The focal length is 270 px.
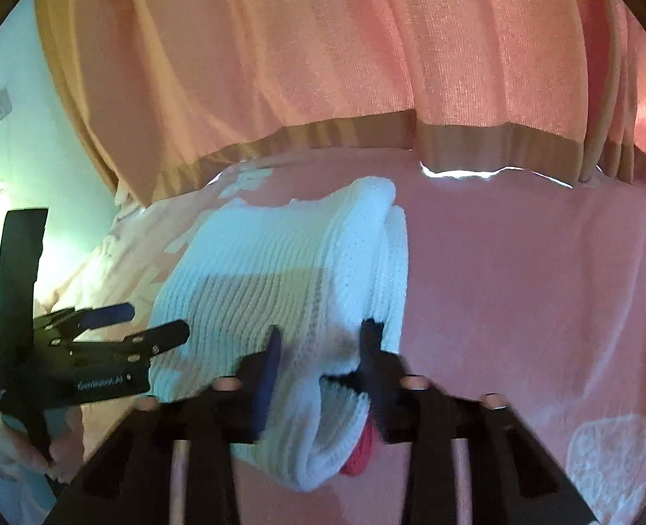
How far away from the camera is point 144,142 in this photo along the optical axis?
0.436 meters

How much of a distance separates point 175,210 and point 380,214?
47.2 centimetres

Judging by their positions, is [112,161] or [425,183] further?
[112,161]

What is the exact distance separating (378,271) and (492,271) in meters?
0.134

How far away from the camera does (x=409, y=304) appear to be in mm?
224

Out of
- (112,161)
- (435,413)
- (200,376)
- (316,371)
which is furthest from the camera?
(112,161)

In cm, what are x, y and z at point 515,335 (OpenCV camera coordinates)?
(15.7, 5.8, 17.2)

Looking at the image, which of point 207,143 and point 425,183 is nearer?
point 425,183

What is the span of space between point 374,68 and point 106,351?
43.6cm

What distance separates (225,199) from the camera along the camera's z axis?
18.44 inches

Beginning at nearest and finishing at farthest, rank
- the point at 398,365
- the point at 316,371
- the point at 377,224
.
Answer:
the point at 398,365, the point at 316,371, the point at 377,224

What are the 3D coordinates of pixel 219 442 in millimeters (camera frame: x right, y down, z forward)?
(-26, 46, 54)

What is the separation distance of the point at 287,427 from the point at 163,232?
1.552ft

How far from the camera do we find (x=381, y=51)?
290mm

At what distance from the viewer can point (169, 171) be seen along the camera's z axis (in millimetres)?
503

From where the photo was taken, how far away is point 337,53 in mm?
304

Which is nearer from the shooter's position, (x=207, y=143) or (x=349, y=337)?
(x=349, y=337)

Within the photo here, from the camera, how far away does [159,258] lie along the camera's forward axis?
0.392 metres

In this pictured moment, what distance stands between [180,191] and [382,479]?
62.5cm

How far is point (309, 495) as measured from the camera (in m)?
0.132

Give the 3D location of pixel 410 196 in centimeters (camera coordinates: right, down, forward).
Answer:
(11.4, -8.6, 33.0)

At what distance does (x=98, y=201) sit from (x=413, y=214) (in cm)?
80.4

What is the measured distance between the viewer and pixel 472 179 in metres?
0.324
